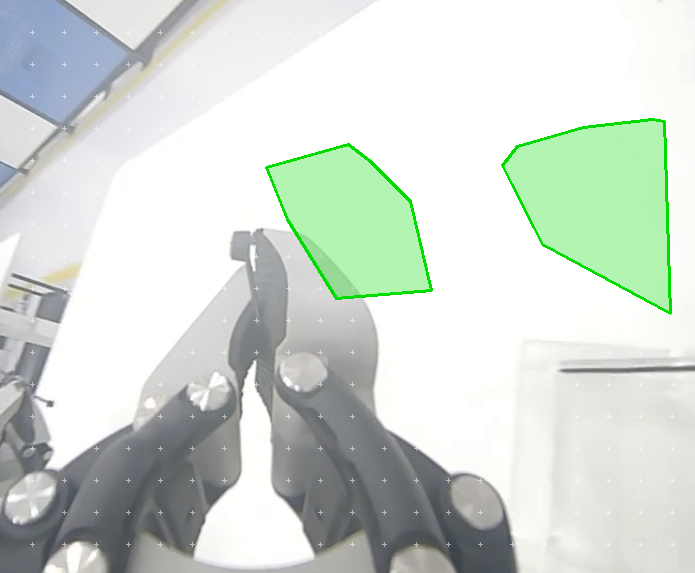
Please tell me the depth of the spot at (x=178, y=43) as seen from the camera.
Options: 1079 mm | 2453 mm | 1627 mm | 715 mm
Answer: 2453 mm
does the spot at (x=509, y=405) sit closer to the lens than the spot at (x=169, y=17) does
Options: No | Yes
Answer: Yes
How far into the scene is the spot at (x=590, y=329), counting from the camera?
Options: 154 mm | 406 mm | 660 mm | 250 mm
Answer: 250 mm
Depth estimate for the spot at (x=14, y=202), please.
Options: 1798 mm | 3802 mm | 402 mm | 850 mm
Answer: 3802 mm
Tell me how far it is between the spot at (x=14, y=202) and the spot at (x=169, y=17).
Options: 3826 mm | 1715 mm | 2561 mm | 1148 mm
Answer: 2561 mm
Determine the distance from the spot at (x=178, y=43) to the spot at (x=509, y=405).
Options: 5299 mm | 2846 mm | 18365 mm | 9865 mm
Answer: 2846 mm
